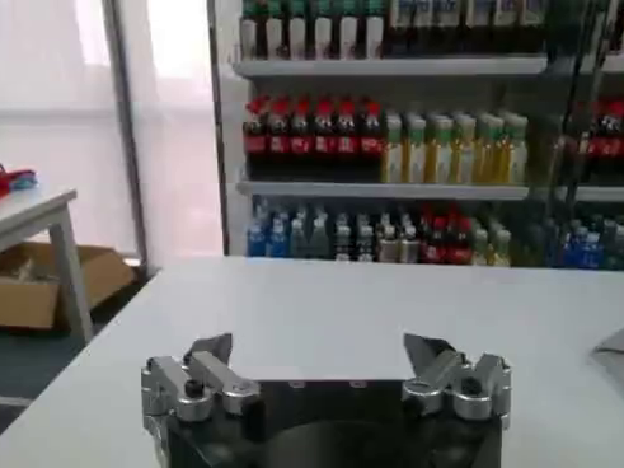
[INFO] the spot at pixel [1, 355] depth estimate (feet): 5.4
[INFO] camera distance difference the spot at pixel [188, 36] vs the spot at pixel [352, 213] (feet): 0.8
[INFO] camera depth of the spot at pixel [398, 40] (feet): 4.0
[INFO] the spot at pixel [181, 139] z distance from camera (feet): 6.3
